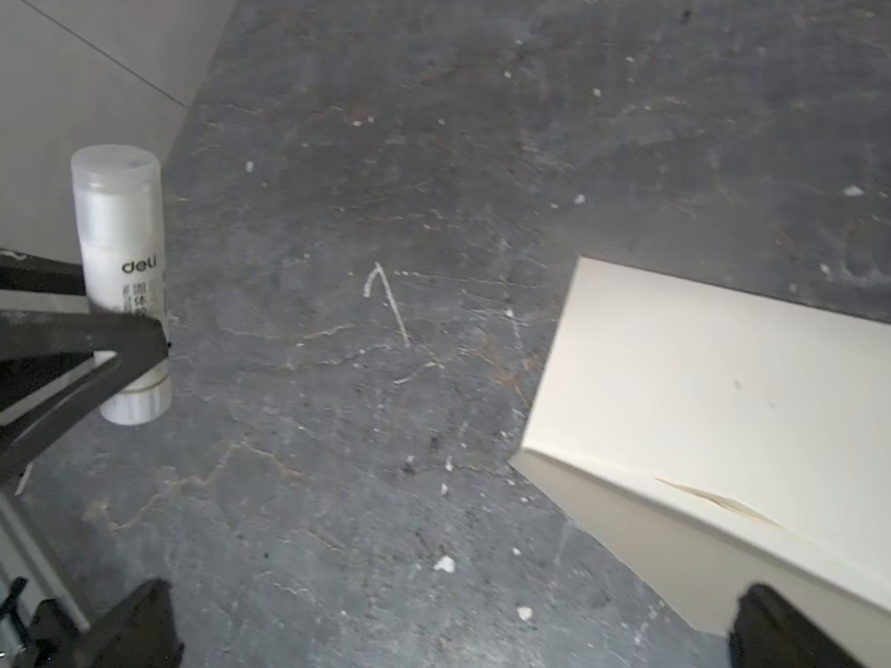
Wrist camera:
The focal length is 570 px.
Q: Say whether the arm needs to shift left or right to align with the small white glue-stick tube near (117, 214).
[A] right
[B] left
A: [B]
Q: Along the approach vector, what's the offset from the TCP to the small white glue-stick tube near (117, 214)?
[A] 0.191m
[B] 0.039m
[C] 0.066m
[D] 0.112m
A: [D]
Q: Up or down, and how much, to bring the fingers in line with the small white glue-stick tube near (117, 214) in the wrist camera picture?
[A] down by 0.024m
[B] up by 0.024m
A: [B]
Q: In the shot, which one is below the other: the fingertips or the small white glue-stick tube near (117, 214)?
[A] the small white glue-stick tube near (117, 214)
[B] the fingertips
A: [B]
